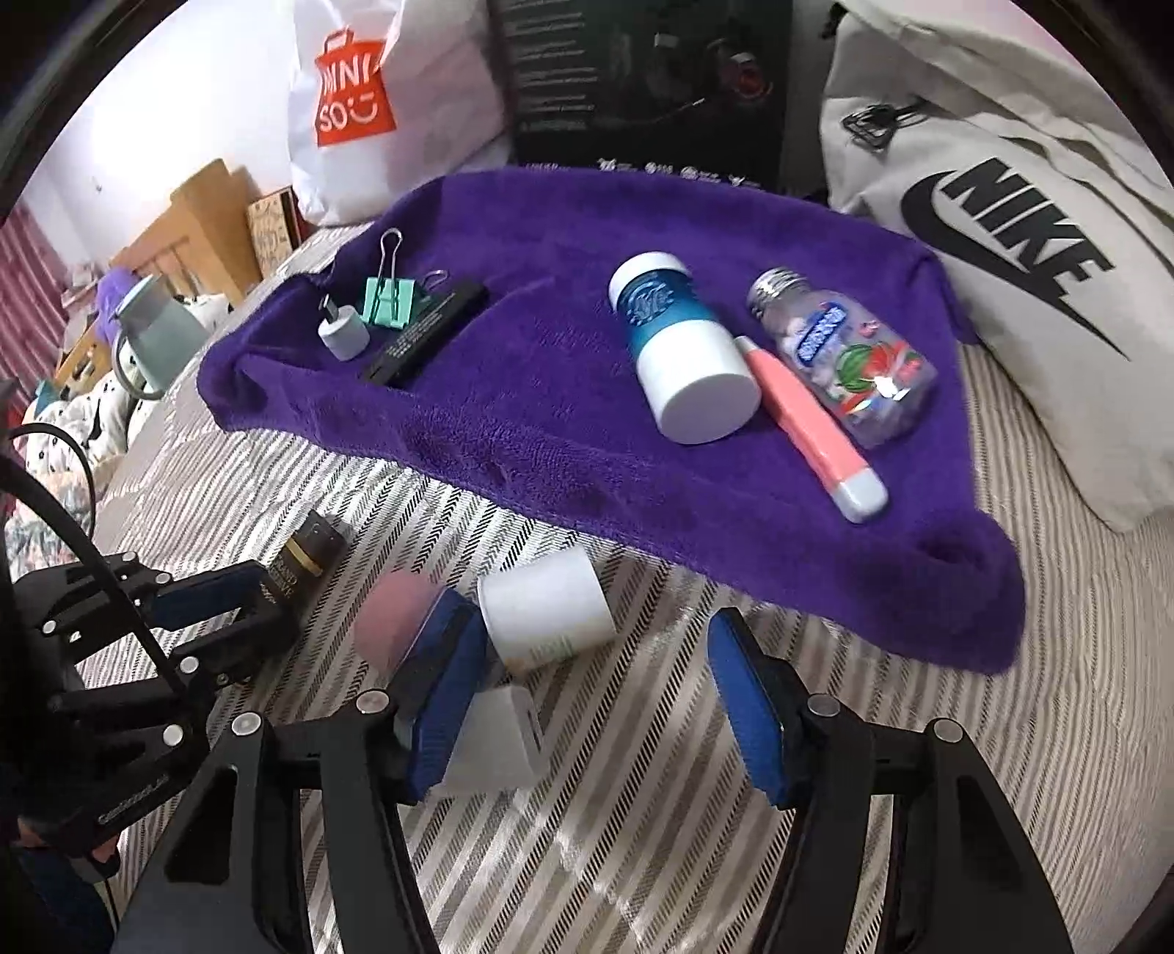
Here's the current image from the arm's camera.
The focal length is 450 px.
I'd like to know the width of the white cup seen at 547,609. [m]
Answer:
Best guess: 0.031 meters.
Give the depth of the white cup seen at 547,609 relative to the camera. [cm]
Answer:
About 10.8 centimeters from the camera.
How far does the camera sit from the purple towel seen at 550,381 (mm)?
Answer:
Its depth is about 178 millimeters.
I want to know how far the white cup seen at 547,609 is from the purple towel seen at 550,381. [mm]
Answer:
Roughly 102 millimeters in a straight line.
